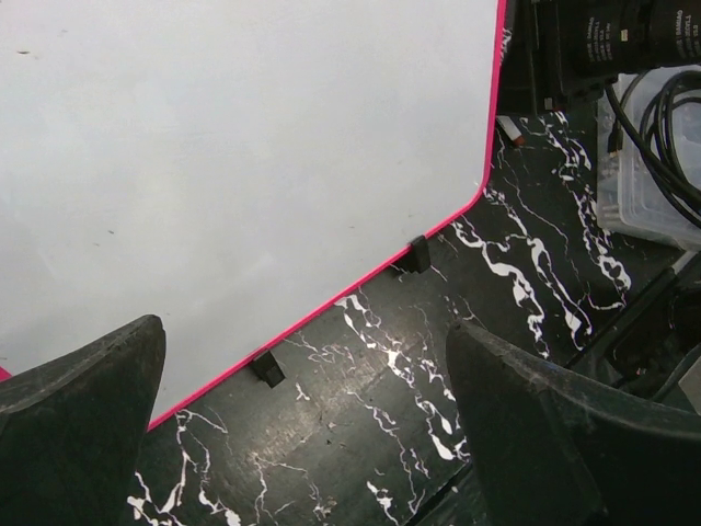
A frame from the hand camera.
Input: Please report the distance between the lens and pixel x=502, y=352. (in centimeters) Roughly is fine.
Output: 11 cm
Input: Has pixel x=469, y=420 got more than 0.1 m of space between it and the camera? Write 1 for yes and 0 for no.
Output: 1
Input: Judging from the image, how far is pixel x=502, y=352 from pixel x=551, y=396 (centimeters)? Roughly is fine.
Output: 2 cm
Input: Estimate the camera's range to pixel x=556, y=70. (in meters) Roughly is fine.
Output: 0.37 m
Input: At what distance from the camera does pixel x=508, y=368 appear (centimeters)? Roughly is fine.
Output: 10 cm
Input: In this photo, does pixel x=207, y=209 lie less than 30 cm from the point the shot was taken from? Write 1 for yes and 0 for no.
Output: 1
